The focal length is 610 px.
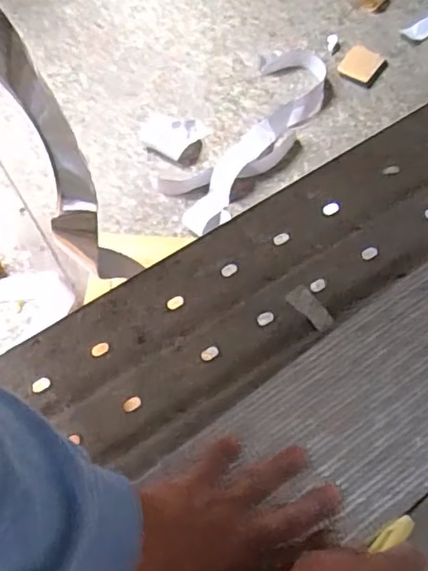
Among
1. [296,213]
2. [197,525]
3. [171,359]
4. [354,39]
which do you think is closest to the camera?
[197,525]

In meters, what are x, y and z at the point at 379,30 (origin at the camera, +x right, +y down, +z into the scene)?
(0.372, -0.572, 1.359)

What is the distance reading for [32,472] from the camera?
0.288 m

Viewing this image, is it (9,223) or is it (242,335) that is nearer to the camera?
(242,335)

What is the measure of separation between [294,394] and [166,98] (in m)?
0.951

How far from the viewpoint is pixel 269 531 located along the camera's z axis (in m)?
0.429

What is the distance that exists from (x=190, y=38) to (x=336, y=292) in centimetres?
99.3

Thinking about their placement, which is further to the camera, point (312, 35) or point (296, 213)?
point (312, 35)

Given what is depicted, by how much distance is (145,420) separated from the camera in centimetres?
52.8

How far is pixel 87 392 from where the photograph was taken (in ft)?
1.768

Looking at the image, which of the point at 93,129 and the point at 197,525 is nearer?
the point at 197,525

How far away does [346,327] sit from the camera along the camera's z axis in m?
0.525

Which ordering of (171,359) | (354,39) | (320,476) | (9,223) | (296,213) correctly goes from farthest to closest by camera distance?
(354,39) → (9,223) → (296,213) → (171,359) → (320,476)

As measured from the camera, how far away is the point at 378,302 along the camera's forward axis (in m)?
0.535

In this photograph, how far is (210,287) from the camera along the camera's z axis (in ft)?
1.895

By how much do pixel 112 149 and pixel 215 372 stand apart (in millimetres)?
838

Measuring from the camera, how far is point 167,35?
4.560ft

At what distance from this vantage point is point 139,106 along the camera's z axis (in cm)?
130.4

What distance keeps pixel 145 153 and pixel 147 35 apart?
334mm

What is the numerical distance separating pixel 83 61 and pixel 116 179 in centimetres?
32.8

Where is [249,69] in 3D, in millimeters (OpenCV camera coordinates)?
(79, -473, 1329)

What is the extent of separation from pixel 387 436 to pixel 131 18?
1.219 m

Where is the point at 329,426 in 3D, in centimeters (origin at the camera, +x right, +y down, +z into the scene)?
(9.3, 11.3, 49.4)
